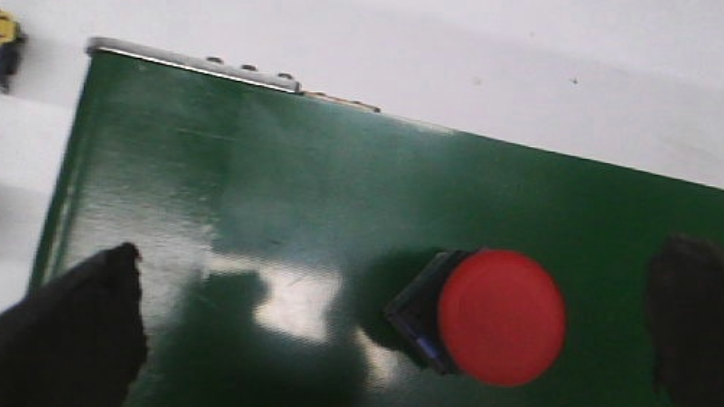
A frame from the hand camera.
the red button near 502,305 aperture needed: 3 cm.
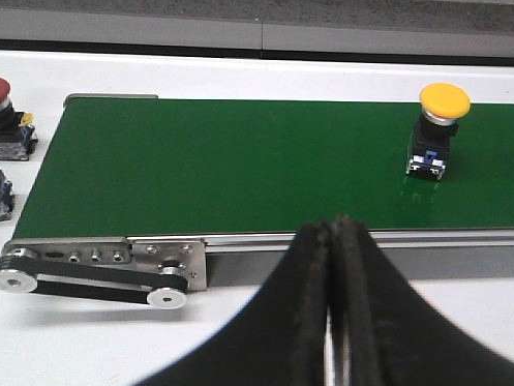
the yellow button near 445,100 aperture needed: 4 cm.
